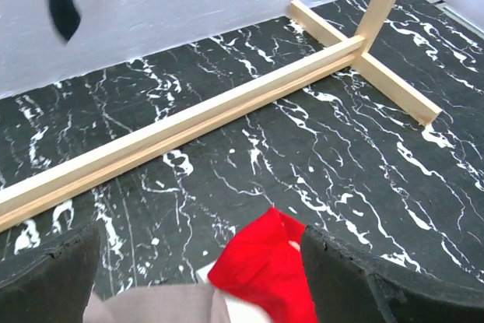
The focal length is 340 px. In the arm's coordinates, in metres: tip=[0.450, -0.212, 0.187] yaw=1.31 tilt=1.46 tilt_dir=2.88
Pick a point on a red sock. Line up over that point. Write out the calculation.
Red sock: at (257, 272)
Going straight down, the gripper lands at: (191, 315)
Gap right in the image ≈ 0.049 m
Gap up in the image ≈ 0.021 m
Image right, in the arm's axes = (cos(yaw), sin(yaw)) = (cos(1.31), sin(1.31)) = (0.258, 0.966)
Image up, in the arm's axes = (-sin(yaw), cos(yaw)) = (-0.966, 0.258)
Move = gap right · image right + gap up · image up = 0.049 · (0.258, 0.966) + 0.021 · (-0.966, 0.258) = (-0.008, 0.053) m
New position = tip + move = (0.450, -0.212) + (-0.008, 0.053) = (0.442, -0.159) m
Length of the move = √((-0.008)² + 0.053²) = 0.054 m
Lined up before moving (within 0.02 m)? 0.054 ≥ 0.02, so no
